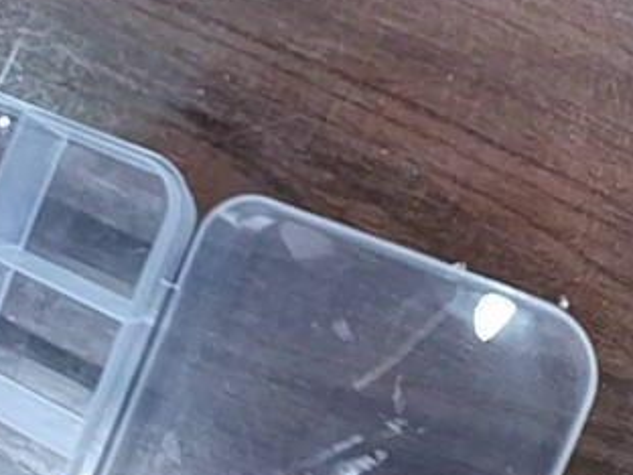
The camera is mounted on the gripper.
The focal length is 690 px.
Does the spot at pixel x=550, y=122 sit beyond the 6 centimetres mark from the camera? yes
